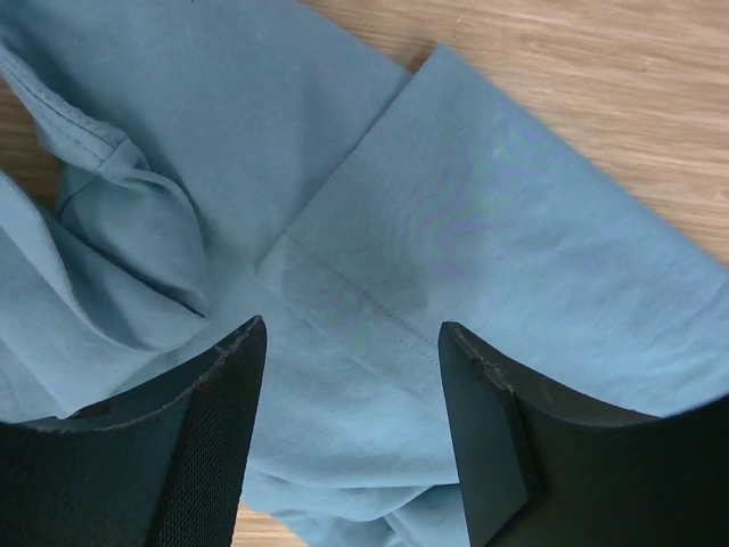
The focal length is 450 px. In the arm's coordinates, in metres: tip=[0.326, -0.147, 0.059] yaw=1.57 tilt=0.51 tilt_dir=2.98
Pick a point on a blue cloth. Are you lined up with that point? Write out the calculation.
Blue cloth: at (262, 168)
Spot straight below the gripper: (350, 298)
Offset right in the picture: about -0.030 m
Offset up in the picture: about 0.049 m
Picture right, in the arm's axes = (cos(yaw), sin(yaw)) = (cos(1.57), sin(1.57)) = (0.001, 1.000)
Picture up, in the arm's axes = (-sin(yaw), cos(yaw)) = (-1.000, 0.001)
Move = offset right * picture right + offset up * picture up = -0.030 * (0.001, 1.000) + 0.049 * (-1.000, 0.001) = (-0.049, -0.030) m
Goal = tip + move = (0.326, -0.147) + (-0.049, -0.030) = (0.277, -0.177) m
Length of the move = sqrt((-0.049)^2 + (-0.030)^2) = 0.057 m
Lined up (within 0.02 m)? 0.057 >= 0.02, so no
